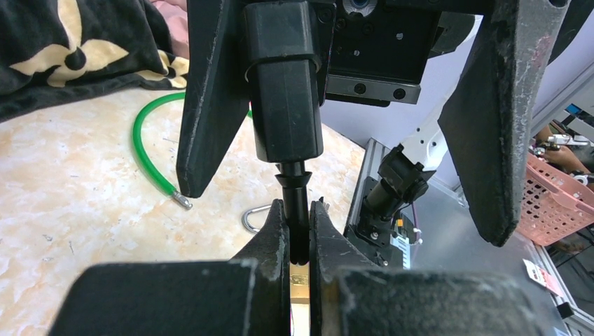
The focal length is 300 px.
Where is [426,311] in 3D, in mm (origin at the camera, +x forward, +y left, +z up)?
(31, -13, -15)

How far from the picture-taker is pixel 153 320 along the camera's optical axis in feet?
0.10

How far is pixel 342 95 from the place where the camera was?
0.16 meters

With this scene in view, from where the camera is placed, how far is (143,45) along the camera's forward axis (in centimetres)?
51.7

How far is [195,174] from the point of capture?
3.75 inches

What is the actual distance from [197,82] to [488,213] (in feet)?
0.32

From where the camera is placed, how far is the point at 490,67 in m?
0.10

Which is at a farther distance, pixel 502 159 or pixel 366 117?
pixel 366 117

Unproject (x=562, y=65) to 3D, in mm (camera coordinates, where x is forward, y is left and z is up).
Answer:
(652, -568, 224)

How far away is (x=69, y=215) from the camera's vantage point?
0.34 m

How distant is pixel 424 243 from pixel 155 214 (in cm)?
50.0

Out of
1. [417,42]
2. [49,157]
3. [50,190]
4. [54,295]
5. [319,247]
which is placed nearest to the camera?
[319,247]

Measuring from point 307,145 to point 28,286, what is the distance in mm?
329

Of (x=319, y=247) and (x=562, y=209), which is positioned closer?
(x=319, y=247)

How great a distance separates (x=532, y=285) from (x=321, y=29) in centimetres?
82.1

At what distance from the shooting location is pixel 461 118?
0.387 ft

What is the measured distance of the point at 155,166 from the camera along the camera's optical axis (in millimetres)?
431

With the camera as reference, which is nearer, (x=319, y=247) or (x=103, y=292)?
(x=103, y=292)

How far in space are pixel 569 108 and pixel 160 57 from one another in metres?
1.02

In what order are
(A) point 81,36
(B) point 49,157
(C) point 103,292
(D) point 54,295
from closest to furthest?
1. (C) point 103,292
2. (D) point 54,295
3. (B) point 49,157
4. (A) point 81,36

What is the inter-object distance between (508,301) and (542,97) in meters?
0.87

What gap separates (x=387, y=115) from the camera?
83.1 cm

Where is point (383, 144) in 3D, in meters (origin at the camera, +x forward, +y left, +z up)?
(0.877, -0.236, 0.068)
